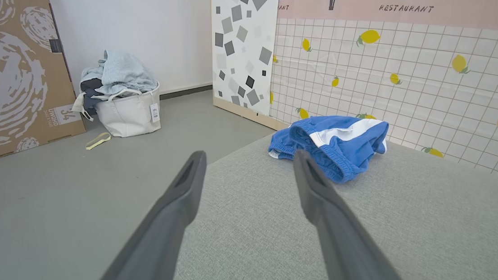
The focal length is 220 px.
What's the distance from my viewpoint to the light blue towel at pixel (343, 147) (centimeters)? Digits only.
37.0

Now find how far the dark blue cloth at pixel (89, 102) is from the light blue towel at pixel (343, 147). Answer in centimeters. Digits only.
126.5

